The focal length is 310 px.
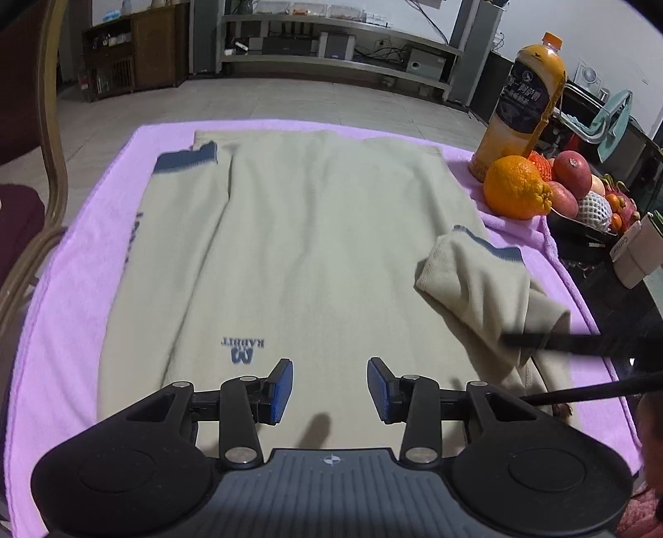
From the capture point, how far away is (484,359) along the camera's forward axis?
24.7 cm

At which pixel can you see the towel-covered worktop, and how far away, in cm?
[83, 265], 23.6 cm

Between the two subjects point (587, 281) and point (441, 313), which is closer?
point (441, 313)

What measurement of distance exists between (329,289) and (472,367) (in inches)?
5.60

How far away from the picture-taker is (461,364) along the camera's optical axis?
0.241 meters

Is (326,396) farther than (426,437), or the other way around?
(326,396)

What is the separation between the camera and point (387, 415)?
0.102 metres

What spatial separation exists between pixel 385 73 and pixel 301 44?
24.29 inches

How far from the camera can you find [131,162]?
346mm

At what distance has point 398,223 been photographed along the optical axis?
1.092 ft

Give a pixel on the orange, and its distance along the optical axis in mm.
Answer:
(516,187), 341 mm

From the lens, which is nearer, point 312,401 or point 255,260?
point 312,401

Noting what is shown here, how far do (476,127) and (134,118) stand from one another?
7.184ft

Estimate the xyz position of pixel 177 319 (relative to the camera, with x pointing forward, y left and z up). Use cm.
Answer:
(22.4, 12.5, -2.2)

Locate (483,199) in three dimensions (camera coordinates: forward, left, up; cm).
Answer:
(41.2, -22.6, 14.0)

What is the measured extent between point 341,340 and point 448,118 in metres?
2.092

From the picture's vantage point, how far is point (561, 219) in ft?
1.272

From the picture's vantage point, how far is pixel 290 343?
0.230m

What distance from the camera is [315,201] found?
0.332 meters
